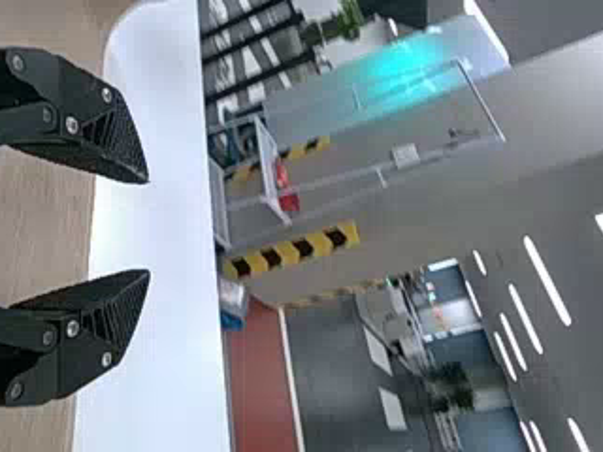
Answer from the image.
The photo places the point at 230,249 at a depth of 8 ft.
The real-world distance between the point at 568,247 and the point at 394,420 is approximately 13 ft.
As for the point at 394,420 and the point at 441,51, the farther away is the point at 394,420.
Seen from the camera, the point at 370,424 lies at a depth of 16 ft.
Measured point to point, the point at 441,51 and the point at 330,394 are 10 ft apart.
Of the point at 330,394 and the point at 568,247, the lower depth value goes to the point at 330,394.
